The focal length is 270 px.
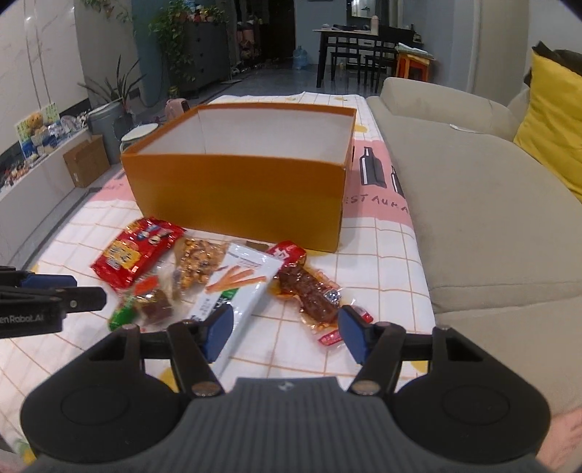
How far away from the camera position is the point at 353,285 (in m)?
0.286

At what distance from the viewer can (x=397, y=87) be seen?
2.741 ft

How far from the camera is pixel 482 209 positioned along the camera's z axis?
0.382 m

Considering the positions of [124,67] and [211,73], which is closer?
[124,67]

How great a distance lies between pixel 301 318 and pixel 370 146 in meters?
0.436

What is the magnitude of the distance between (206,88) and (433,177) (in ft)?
11.829

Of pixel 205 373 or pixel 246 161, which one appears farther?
pixel 246 161

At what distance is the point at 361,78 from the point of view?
339.3 centimetres

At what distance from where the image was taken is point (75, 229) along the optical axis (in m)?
0.380

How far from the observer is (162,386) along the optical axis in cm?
5.3

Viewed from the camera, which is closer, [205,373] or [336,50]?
[205,373]

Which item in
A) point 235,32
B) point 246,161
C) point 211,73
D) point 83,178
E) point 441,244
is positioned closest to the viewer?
point 246,161

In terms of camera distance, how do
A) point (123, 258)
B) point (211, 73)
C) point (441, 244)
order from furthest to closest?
point (211, 73), point (441, 244), point (123, 258)

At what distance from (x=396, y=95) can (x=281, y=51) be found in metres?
5.277

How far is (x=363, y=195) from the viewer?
0.401 metres

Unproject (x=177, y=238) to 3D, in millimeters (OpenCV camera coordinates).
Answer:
(-142, -9, 333)

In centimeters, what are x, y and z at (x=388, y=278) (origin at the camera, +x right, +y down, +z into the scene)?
(11.3, 3.7, 29.0)

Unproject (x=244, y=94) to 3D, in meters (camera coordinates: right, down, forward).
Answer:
(-0.478, -1.699, 2.707)

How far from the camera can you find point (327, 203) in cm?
27.5

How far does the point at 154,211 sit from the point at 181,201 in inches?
2.53

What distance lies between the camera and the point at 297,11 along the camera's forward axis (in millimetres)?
3500

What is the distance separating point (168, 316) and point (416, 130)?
2.402 feet

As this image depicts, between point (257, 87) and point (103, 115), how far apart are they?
217.5 centimetres
